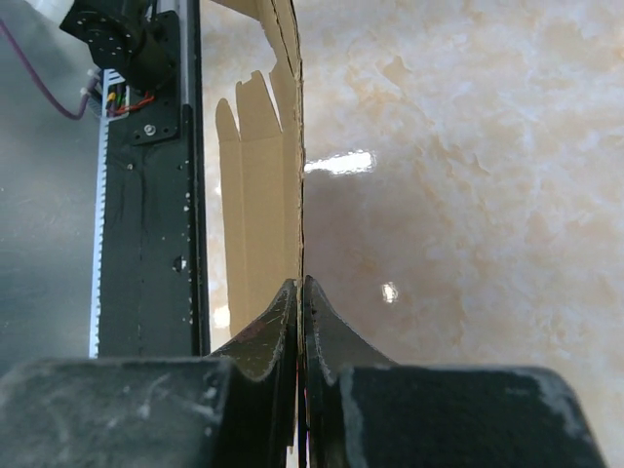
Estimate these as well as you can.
- the point at (x=551, y=190) camera distance: 37.3 centimetres
- the thin card at (x=261, y=185) depth: 43.2 centimetres
- sensor-to-point at (x=579, y=398) distance: 32.7 centimetres
- distance from camera to the point at (x=117, y=37): 39.1 centimetres
- measured distance the thin card at (x=261, y=185) to the point at (x=117, y=37): 21.2 centimetres
